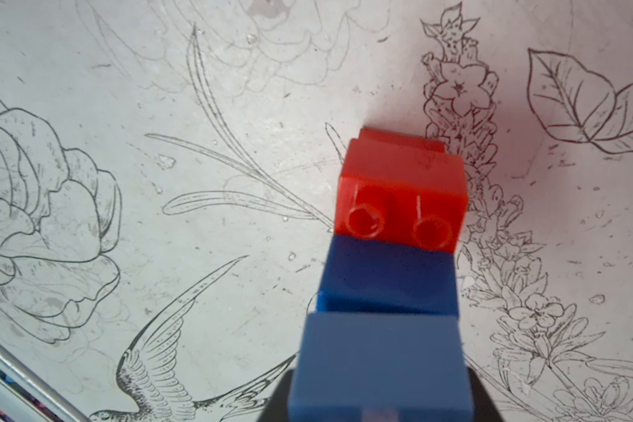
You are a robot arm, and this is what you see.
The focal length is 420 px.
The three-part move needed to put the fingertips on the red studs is zero centimetres right, three centimetres up and three centimetres forward.
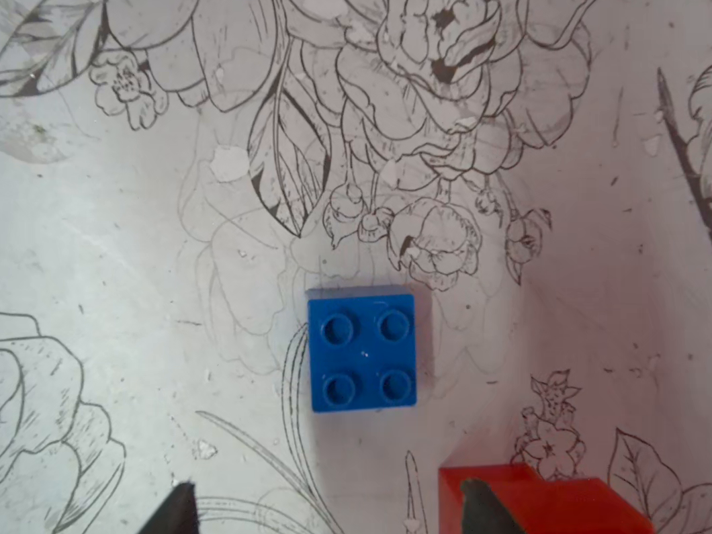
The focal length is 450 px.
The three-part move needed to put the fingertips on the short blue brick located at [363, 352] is one centimetre right, one centimetre up and four centimetres forward.
